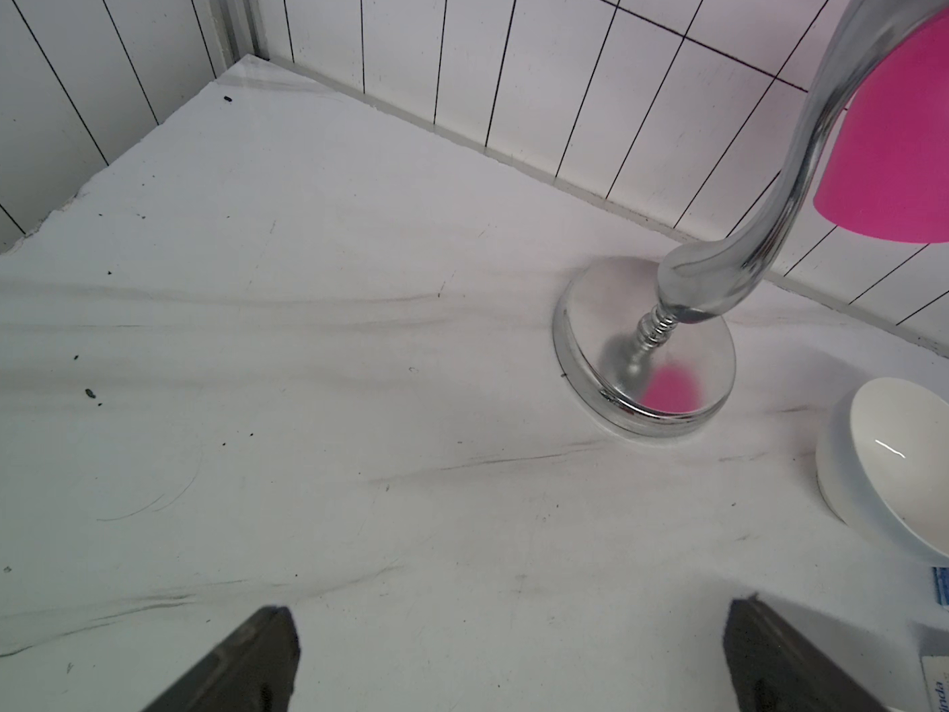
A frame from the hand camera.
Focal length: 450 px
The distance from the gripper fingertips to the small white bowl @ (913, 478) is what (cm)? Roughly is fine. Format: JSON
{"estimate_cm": 42}
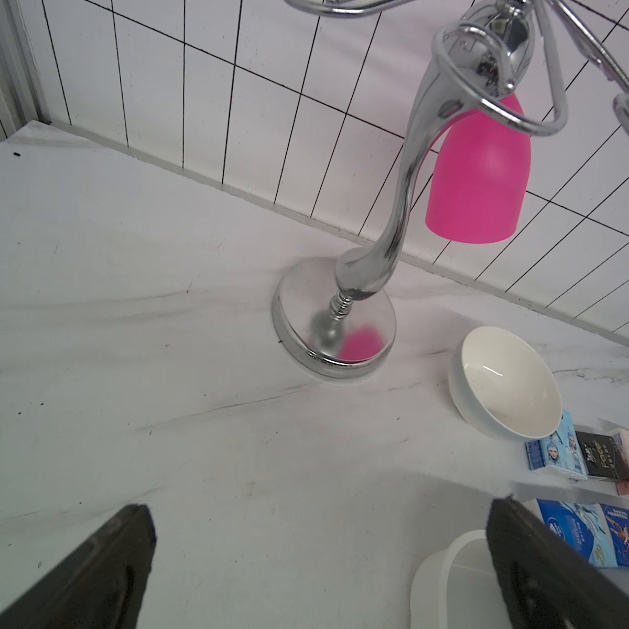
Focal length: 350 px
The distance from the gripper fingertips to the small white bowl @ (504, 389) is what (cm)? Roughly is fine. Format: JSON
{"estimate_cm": 39}
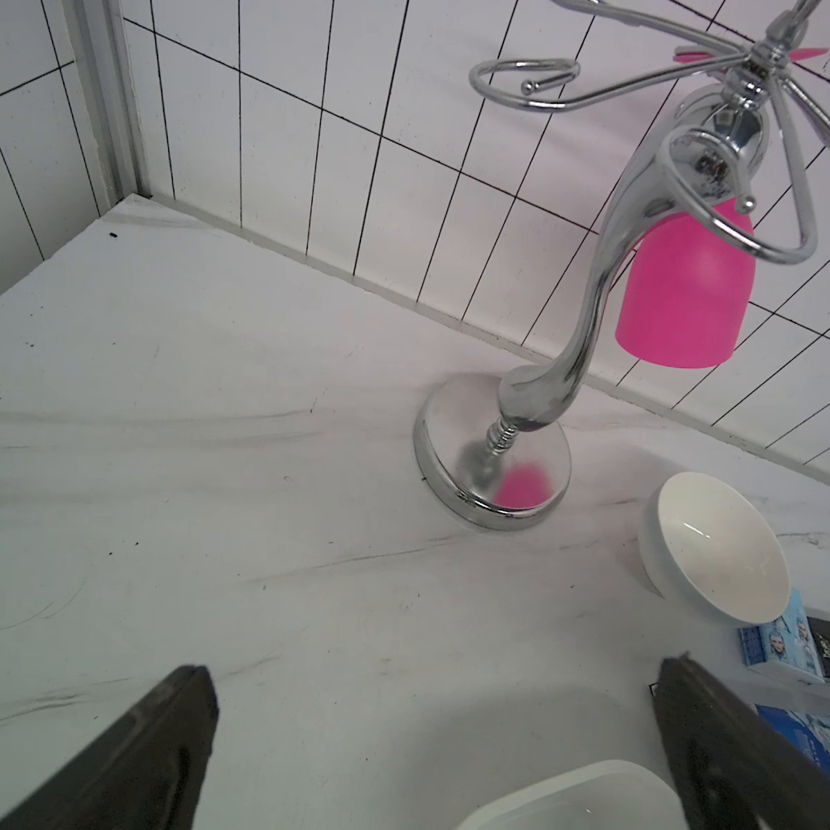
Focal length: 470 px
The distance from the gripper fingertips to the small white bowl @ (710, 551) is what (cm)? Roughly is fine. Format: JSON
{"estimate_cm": 41}
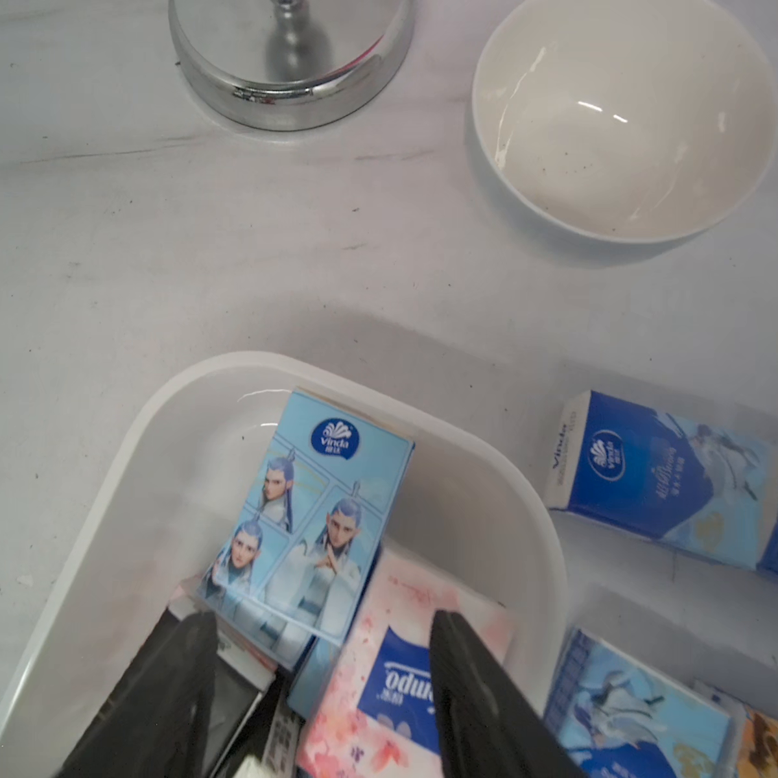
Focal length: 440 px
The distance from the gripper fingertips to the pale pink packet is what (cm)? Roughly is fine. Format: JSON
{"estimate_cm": 7}
